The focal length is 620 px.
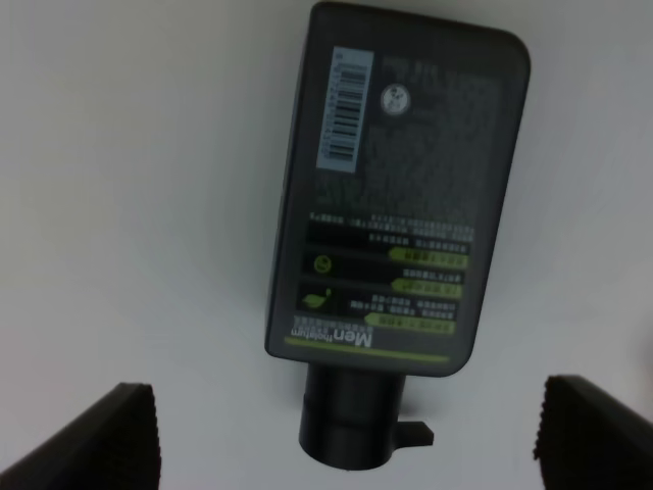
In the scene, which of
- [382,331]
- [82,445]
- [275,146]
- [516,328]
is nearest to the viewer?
[82,445]

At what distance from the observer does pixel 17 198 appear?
20.0 cm

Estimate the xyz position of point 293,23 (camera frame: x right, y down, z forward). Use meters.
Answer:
(-0.012, -0.071, 0.196)

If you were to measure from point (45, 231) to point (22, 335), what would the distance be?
0.037 meters

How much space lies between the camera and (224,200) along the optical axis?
8.13 inches

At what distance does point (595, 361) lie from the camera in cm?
23.2

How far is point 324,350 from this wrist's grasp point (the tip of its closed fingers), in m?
0.060

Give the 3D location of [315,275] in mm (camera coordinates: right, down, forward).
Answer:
(-5, 7, 179)

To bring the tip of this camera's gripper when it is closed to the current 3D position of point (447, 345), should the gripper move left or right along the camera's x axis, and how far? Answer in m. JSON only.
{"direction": "right", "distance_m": 0.031}

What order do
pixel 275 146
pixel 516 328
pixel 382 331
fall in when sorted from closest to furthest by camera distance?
1. pixel 382 331
2. pixel 275 146
3. pixel 516 328

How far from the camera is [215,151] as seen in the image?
203 mm

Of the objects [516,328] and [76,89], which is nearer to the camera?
[76,89]

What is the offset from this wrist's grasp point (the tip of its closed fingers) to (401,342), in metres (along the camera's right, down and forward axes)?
(0.017, -0.002, 0.060)

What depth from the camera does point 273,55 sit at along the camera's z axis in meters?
0.197

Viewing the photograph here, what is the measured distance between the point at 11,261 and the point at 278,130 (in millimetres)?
97

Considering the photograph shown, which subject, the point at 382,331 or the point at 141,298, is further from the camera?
the point at 141,298

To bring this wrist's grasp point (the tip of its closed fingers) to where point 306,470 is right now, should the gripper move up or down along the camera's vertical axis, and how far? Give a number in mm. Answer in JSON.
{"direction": "down", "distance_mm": 52}

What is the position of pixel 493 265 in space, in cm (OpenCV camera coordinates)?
(5.7, 0.6, 22.0)

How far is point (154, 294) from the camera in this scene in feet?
0.694

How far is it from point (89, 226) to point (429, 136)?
11.4 cm

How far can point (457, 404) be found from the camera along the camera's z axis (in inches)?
9.11

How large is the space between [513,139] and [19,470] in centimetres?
14.4

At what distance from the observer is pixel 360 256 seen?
0.178 meters

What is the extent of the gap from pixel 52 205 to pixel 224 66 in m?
0.072

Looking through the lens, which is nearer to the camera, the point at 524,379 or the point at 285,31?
the point at 285,31

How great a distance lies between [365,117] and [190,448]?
0.136 metres

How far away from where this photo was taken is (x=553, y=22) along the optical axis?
7.99 inches
